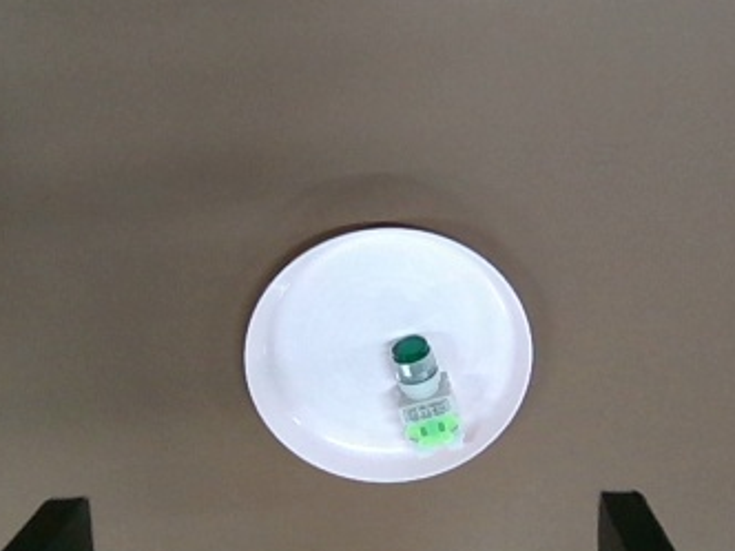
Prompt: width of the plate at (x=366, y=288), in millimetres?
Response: 186

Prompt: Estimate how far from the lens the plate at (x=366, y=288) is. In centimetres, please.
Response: 54.8

